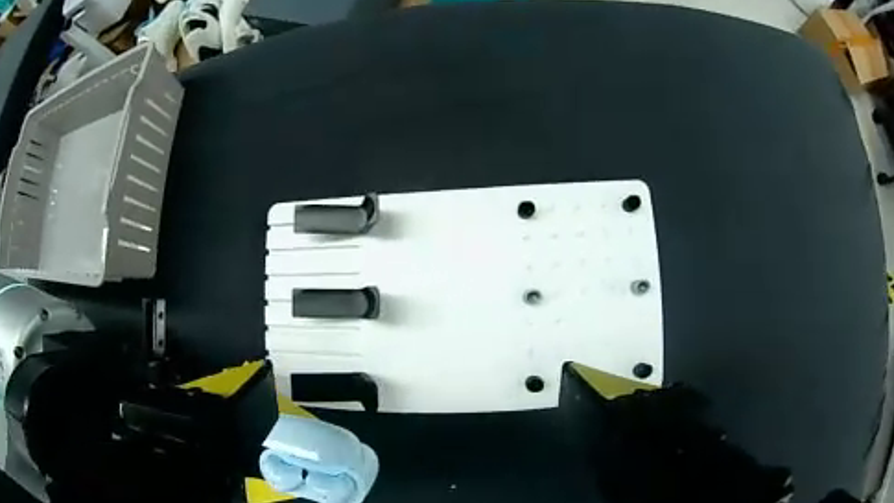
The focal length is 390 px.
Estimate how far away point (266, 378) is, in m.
0.098
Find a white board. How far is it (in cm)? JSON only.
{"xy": [458, 341], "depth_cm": 25.7}
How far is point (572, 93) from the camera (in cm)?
28.9
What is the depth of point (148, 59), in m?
0.289
